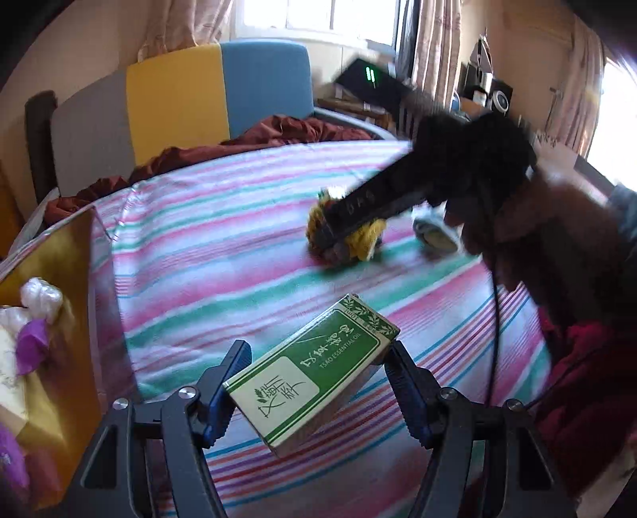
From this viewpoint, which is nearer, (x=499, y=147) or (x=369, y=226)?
(x=499, y=147)

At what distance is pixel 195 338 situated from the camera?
0.477 ft

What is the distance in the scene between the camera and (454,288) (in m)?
0.195

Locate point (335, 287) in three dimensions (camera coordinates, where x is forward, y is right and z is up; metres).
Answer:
(0.188, 0.014, -0.006)

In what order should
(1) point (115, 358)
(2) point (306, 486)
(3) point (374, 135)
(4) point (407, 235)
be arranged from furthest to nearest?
(3) point (374, 135) > (4) point (407, 235) > (1) point (115, 358) > (2) point (306, 486)

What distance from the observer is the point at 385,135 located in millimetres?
651

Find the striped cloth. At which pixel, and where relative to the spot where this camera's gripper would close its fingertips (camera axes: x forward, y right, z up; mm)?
(222, 254), offset (75, -84, 56)

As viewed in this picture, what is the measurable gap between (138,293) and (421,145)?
0.228 metres

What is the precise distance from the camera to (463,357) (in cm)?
14.7

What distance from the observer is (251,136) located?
1.675ft

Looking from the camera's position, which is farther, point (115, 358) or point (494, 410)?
point (115, 358)

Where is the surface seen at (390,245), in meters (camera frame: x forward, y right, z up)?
(0.231, 0.072, 0.032)

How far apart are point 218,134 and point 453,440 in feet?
3.224

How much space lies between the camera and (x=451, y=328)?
0.540 feet

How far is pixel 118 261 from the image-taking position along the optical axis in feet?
0.631

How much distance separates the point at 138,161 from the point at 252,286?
33.65 inches

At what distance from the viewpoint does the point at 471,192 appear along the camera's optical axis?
90 mm

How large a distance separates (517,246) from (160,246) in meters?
0.290
